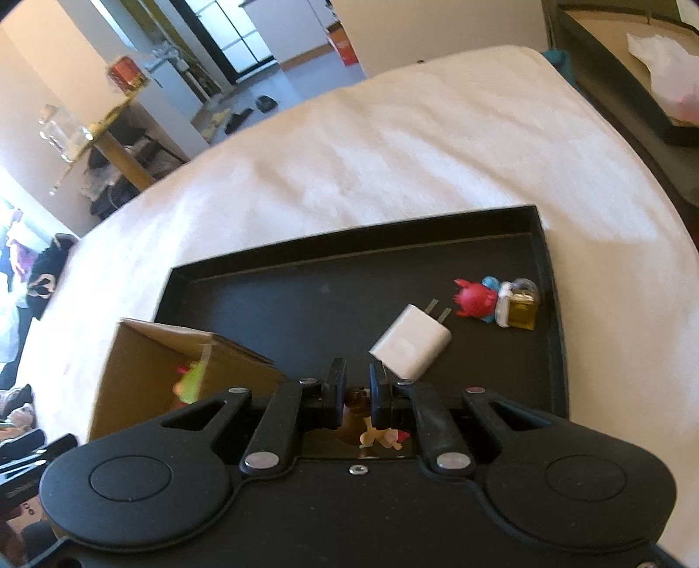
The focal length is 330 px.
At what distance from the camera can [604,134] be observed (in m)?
0.252

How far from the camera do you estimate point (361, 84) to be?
0.509m

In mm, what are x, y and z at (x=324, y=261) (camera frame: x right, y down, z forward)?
(-33, -26, 308)

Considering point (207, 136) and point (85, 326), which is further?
point (207, 136)

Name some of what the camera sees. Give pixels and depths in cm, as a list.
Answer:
- white charger [411,343]: 21.9 cm
- red crab toy [474,302]: 21.1 cm
- cardboard box [144,363]: 26.7 cm
- gold padlock [520,306]: 19.6 cm
- small brown figurine [358,400]: 11.6 cm
- black tray [306,297]: 29.7 cm

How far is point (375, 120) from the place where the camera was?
1.388 ft

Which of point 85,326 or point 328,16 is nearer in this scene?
point 85,326

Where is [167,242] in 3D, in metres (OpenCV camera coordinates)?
(-0.339, -0.082, 0.501)

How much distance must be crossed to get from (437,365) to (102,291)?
709 mm

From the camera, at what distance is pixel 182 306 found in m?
0.374

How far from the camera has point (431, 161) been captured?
0.336 meters

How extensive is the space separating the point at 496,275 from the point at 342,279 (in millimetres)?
133

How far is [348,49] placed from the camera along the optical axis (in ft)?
5.387

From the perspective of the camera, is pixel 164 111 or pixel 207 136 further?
pixel 207 136

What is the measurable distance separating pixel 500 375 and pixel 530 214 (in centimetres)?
12.3

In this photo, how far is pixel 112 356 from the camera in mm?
236

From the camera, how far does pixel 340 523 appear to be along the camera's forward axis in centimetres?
4.2

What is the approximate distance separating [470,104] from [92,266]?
945mm
